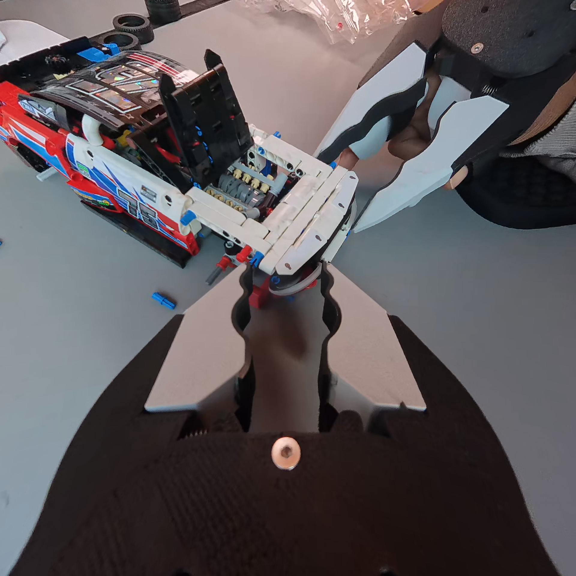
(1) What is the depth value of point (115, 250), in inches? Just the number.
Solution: 6.9
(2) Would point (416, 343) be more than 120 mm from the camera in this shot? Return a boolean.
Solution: False
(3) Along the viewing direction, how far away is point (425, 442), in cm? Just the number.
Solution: 5.6
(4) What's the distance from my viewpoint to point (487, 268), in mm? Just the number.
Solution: 201
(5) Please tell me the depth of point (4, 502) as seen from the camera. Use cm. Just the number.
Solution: 11.4
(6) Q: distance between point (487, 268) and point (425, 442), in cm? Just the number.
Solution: 20.5
